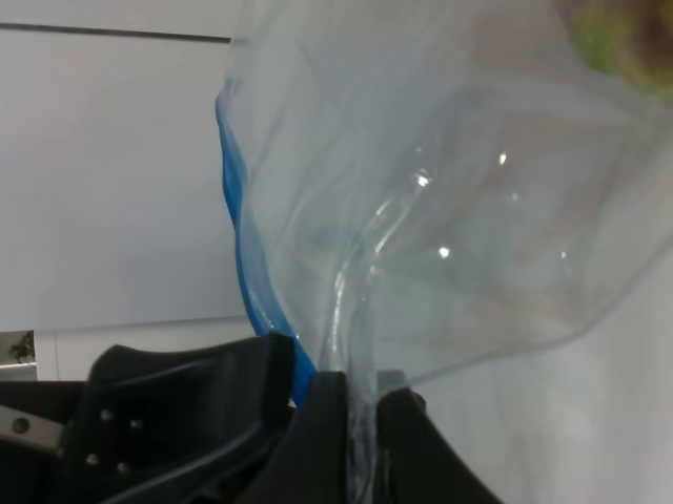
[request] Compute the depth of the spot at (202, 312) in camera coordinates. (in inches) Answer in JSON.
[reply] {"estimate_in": 38.3}
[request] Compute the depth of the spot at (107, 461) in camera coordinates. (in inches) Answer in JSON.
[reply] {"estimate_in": 4.1}
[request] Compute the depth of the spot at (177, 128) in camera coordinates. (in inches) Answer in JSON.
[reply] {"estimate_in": 31.2}
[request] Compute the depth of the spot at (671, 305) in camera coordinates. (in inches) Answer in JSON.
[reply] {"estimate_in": 8.9}
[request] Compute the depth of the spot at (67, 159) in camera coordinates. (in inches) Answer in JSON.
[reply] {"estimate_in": 31.1}
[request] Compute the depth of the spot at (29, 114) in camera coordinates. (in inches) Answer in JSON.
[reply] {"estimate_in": 29.6}
